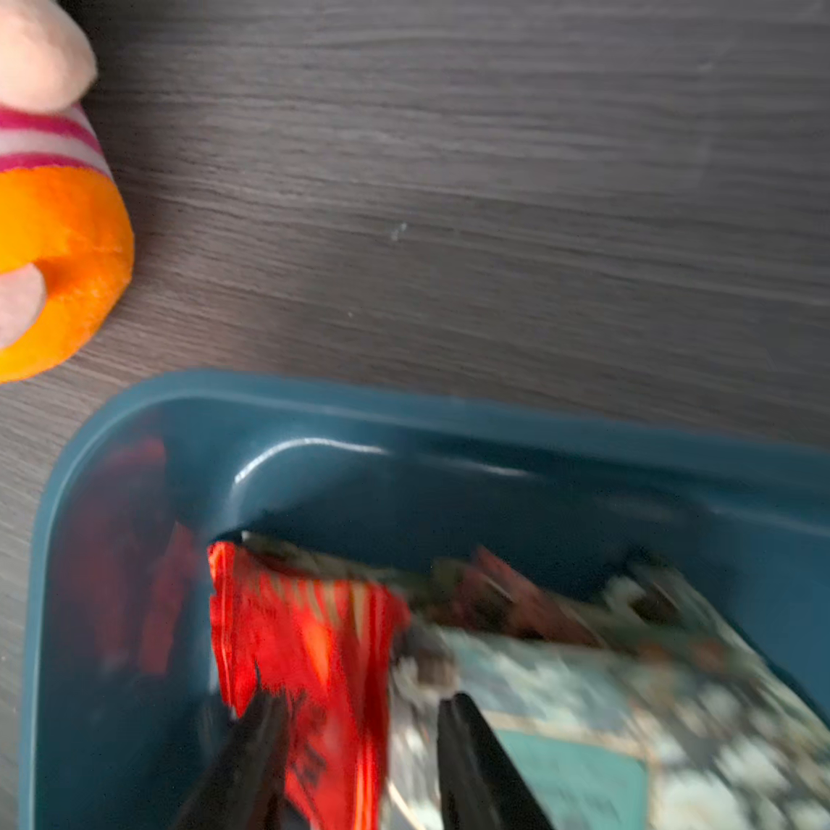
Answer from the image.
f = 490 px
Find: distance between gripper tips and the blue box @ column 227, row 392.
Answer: Distance from the claw tips to the blue box @ column 227, row 392 is estimated at 6.7 cm.
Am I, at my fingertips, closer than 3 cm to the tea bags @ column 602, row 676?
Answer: No.
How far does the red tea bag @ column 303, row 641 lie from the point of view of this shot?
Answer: In camera coordinates, the red tea bag @ column 303, row 641 has a depth of 12.8 cm.
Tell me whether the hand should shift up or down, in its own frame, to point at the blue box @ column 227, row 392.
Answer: For pointing at the blue box @ column 227, row 392, the required vertical shift in the gripper's frame is up.
